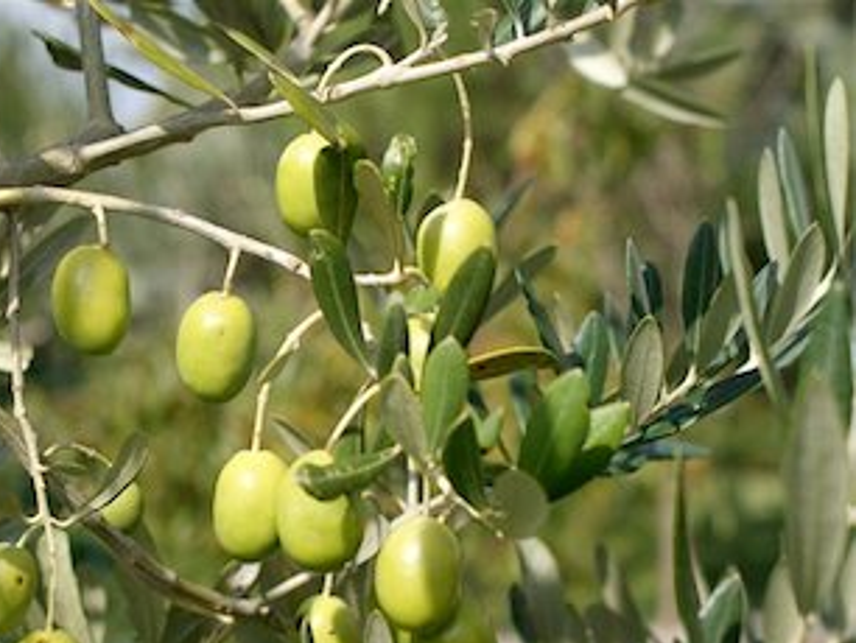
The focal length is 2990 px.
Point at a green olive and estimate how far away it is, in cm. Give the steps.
Pixel: (314, 521)
Endpoints: (292, 465), (334, 568)
Apparent span = sqrt((334 - 292)^2 + (568 - 465)^2) = 111 px
Real span ≈ 2.2 cm
Depth = focal length * real span / apparent span = 2990 * 2.2 / 111 = 59.3 cm
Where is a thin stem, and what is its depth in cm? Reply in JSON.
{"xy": [54, 487], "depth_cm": 65.8}
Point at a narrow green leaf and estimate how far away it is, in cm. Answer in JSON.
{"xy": [689, 588], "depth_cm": 51.4}
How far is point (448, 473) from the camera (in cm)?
56.1
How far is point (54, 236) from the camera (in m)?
0.800
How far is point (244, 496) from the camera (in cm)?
62.8
